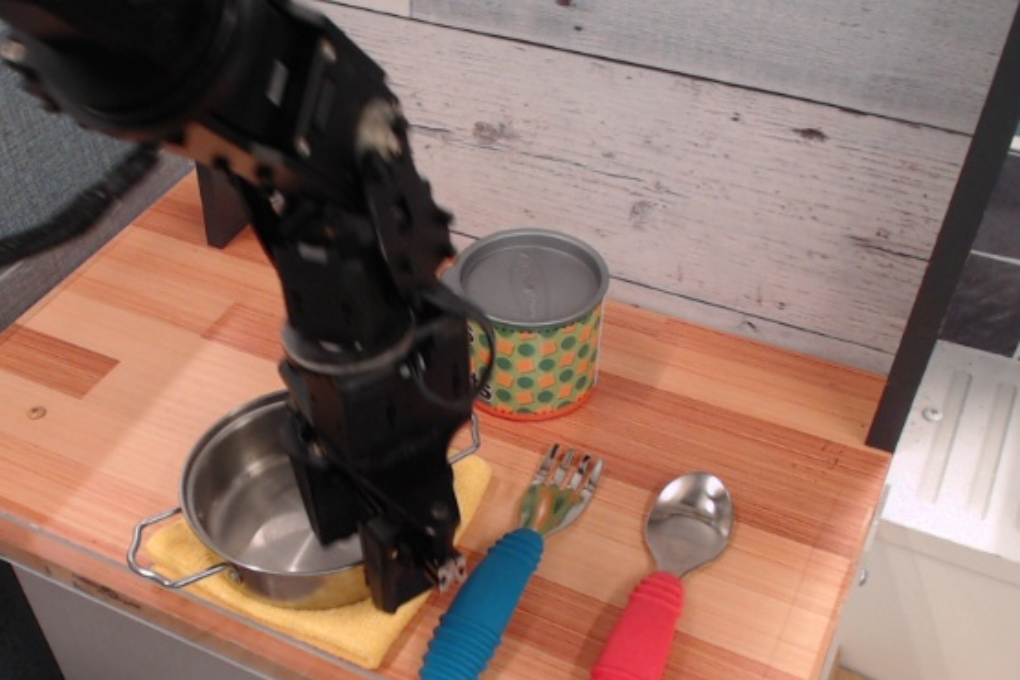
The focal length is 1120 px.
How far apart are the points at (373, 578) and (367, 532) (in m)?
0.025
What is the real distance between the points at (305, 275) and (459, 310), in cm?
5.4
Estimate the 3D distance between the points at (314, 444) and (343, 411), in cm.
5.4
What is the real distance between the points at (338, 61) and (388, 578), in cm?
16.9
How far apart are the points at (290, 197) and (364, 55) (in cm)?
6.4
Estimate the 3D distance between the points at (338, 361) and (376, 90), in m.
0.079
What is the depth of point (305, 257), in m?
0.305
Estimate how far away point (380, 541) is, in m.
0.350
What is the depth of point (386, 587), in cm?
36.7
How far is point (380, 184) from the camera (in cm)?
27.9
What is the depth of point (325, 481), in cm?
39.8
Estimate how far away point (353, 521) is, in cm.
41.9
